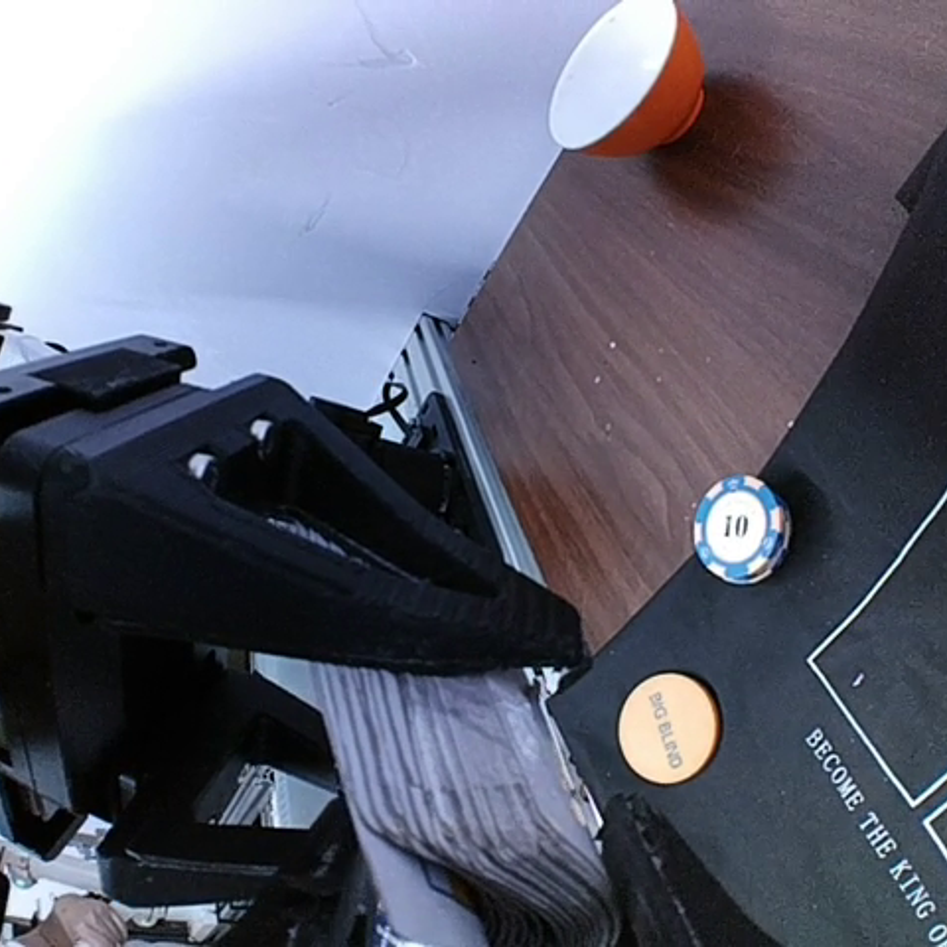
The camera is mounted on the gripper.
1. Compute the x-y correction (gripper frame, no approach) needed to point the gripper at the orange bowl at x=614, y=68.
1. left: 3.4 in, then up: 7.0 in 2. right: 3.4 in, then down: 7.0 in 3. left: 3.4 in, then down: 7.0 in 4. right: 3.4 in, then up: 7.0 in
4
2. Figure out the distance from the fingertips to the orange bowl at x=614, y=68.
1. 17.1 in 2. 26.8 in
1
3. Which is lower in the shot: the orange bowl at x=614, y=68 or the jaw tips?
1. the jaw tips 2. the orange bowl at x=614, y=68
1
